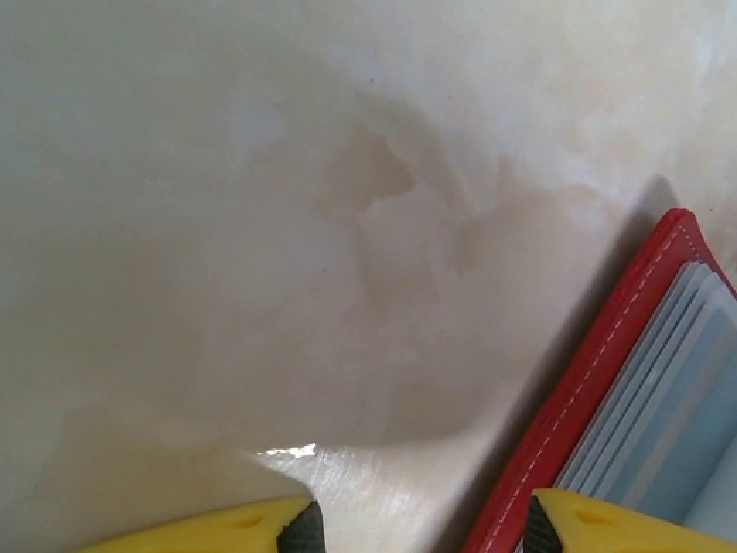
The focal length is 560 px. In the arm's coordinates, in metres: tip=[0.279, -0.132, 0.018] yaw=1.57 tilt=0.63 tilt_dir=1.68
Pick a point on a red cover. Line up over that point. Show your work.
Red cover: at (675, 242)
Spot straight below the gripper: (393, 488)
Error right in the picture ≈ 0.060 m
Error up in the picture ≈ 0.038 m
Picture right, in the arm's axes = (cos(yaw), sin(yaw)) = (cos(1.57), sin(1.57)) = (0.001, 1.000)
Picture up, in the arm's axes = (-sin(yaw), cos(yaw)) = (-1.000, 0.001)
Move = error right × picture right + error up × picture up = 0.060 × (0.001, 1.000) + 0.038 × (-1.000, 0.001) = (-0.038, 0.060) m
New position = tip + move = (0.279, -0.132) + (-0.038, 0.060) = (0.241, -0.072) m
Distance to move = √((-0.038)² + 0.060²) = 0.071 m
Lined up before moving (within 0.02 m)? 0.071 ≥ 0.02, so no
